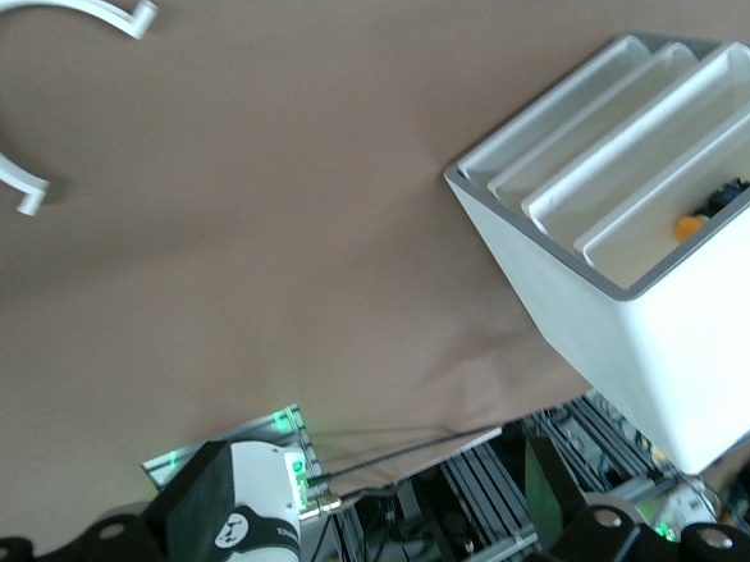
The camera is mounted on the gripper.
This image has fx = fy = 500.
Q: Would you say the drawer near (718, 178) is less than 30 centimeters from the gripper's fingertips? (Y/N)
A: N
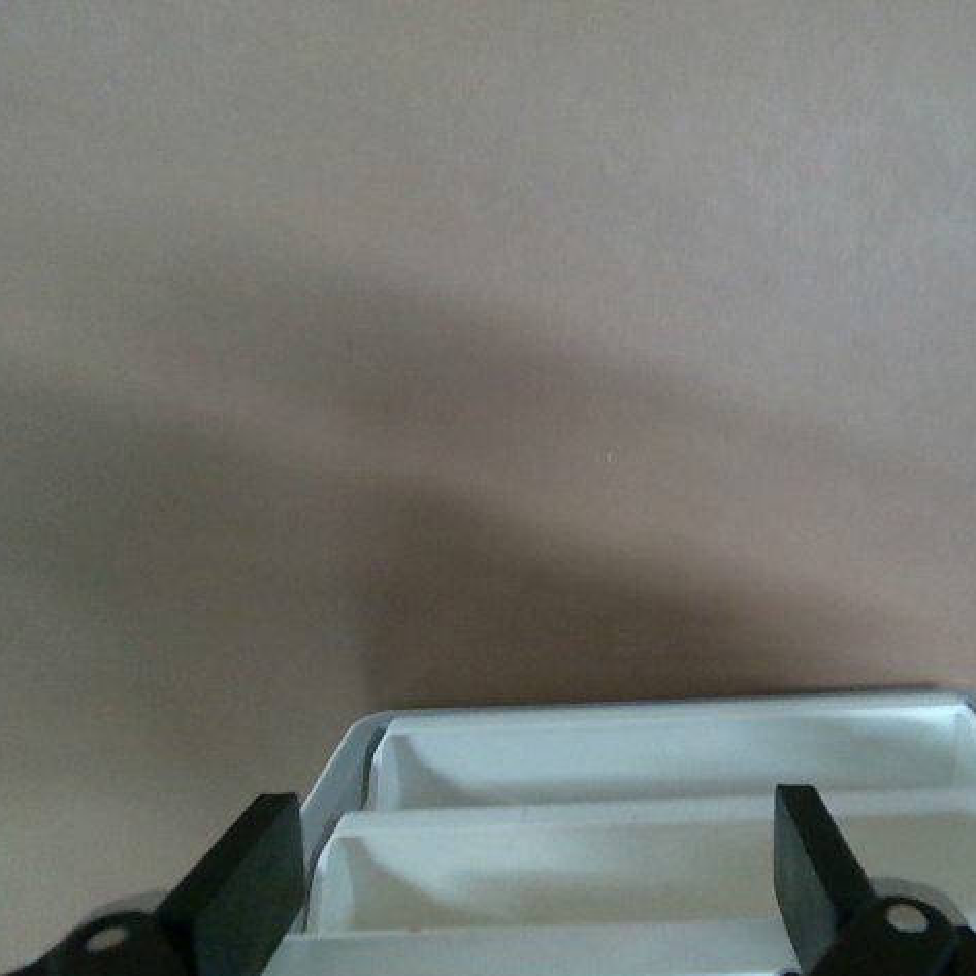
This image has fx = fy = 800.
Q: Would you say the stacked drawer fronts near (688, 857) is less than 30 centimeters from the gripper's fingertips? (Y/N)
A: Y
